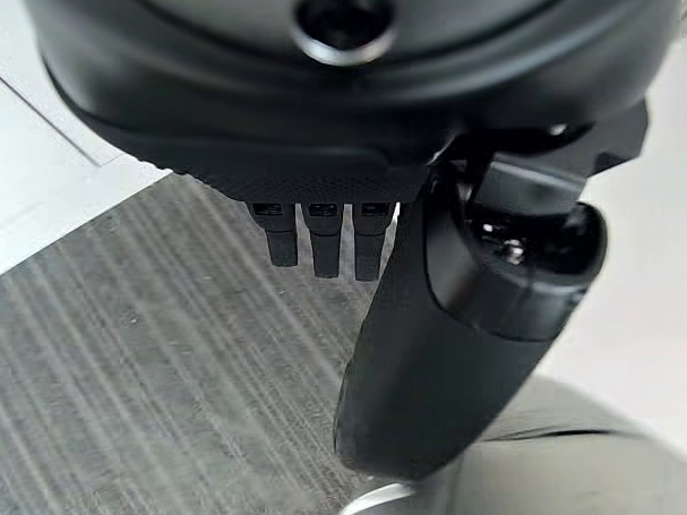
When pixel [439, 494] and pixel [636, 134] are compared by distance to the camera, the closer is pixel [636, 134].
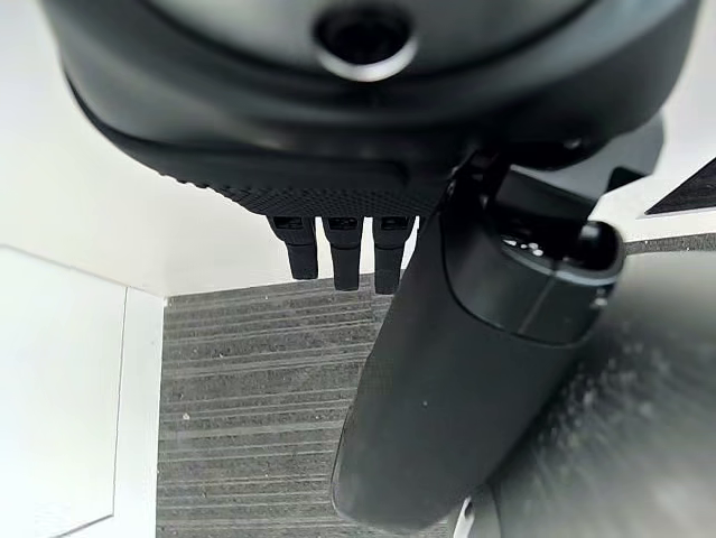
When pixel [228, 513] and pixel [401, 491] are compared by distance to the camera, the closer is pixel [401, 491].
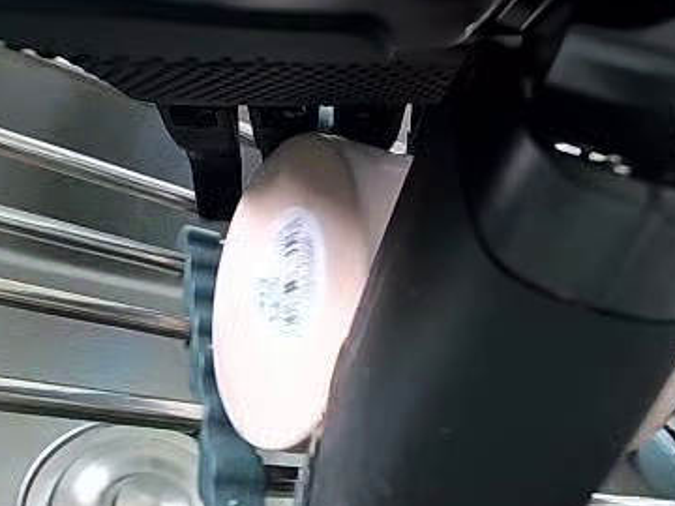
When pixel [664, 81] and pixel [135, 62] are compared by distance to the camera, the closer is pixel [664, 81].
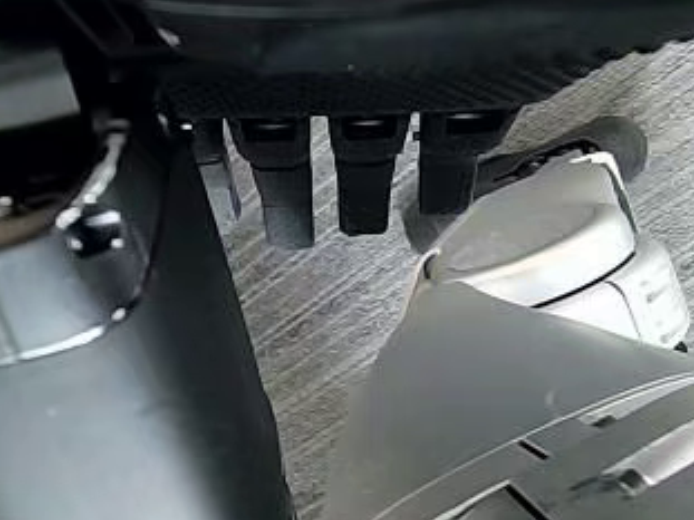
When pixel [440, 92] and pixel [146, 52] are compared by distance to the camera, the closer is pixel [146, 52].
